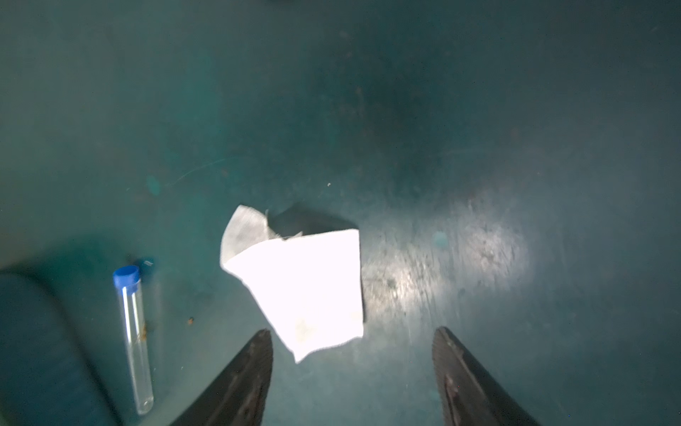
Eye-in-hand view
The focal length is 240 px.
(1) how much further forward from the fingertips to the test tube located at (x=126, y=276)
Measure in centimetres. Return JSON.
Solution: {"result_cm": 9.2}
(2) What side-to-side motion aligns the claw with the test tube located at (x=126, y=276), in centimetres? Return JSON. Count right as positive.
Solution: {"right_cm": -18.8}
